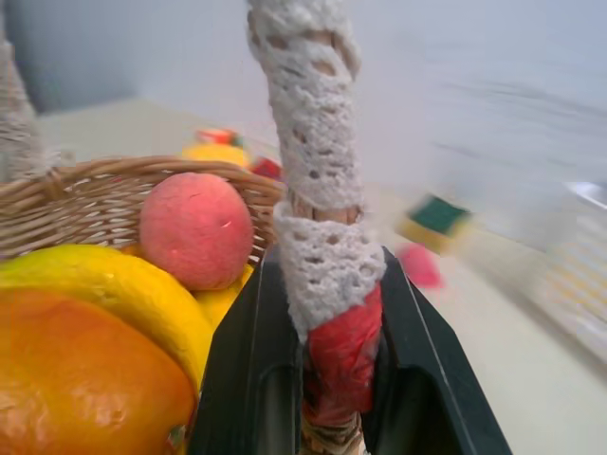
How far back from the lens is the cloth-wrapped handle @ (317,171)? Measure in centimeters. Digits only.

5.9

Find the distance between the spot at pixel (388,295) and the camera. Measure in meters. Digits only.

0.068

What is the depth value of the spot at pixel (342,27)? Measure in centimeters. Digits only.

5.9

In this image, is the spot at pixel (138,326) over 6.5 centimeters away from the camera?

Yep

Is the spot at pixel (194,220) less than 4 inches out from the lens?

Nope

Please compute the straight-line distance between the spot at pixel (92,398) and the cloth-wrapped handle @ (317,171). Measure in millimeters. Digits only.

87

